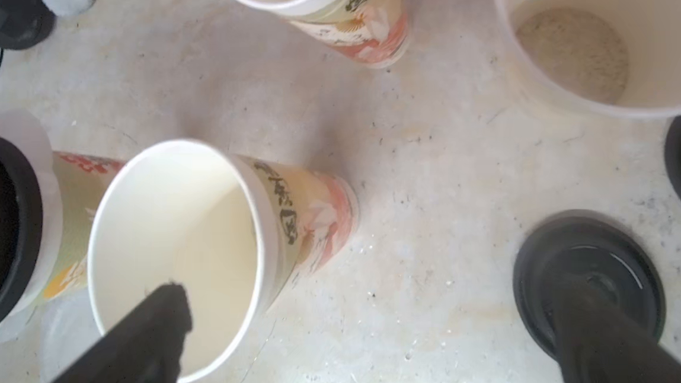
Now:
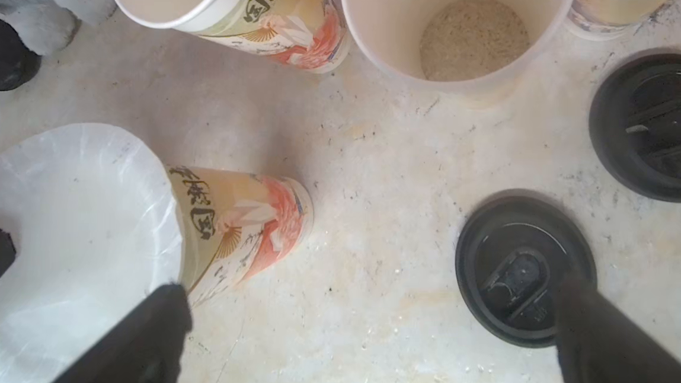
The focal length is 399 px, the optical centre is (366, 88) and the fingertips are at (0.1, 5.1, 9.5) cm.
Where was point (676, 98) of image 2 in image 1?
out of view
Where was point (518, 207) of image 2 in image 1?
[588, 230]
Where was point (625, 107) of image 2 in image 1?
out of view
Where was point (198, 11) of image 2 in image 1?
out of view
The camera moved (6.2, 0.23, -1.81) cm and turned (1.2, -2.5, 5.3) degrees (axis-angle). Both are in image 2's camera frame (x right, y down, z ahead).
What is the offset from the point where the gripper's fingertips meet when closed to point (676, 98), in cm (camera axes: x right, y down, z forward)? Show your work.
In image 1: out of view, so can't triangulate
Depth by eye ≈ 25.1 cm
Right of the camera = (x - centre x) × depth / focal length = (676 - 366) × 25.1 / 399 = 19.5 cm
Down from the camera = (y - centre y) × depth / focal length = (98 - 88) × 25.1 / 399 = 0.6 cm
From the fingertips = (right, down, depth) - fingertips = (19.5, 0.6, 25.1) - (0.1, 5.1, 9.5) = (19.4, -4.5, 15.6) cm
Would the fingertips close on that exact spot? no
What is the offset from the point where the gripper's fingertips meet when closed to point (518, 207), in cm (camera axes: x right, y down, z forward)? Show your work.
In image 1: (588, 230)
Lens distortion: small
Corrected for the turn = (588, 230) rotated by (-1.2, 2.5, -5.3) degrees = (626, 221)
Disparity in x = 626 - 518 = 108 px
Pixels from centre = 626 - 366 = 260 px
Depth = (focal length × move right - pixels from centre × move ahead) / disparity = (399 × 6.2 - 260 × (-1.81)) / 108 = (2473.8 - (-470.6)) / 108 = 2944.4 / 108 = 27.3 cm
Right of the camera ≈ 10.4 cm
Down from the camera ≈ 7.6 cm
From the fingertips = (right, down, depth) - fingertips = (10.4, 7.6, 27.3) - (0.1, 5.1, 9.5) = (10.3, 2.5, 17.8) cm
Would the fingertips close on that exact spot? no
